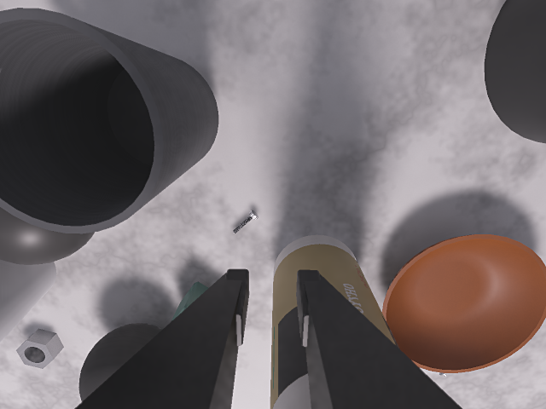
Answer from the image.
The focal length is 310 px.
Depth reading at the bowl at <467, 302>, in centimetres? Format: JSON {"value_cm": 23.9}
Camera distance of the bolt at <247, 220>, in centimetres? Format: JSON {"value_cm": 21.9}
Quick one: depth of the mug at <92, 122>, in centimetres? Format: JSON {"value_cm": 18.1}
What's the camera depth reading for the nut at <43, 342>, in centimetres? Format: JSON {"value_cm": 24.7}
